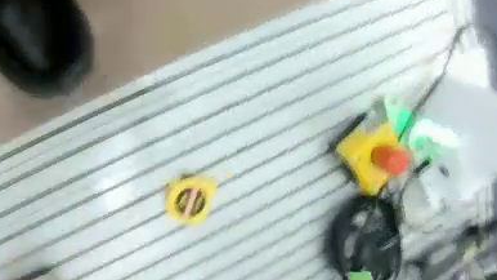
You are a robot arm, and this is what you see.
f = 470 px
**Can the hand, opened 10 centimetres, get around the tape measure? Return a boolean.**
True

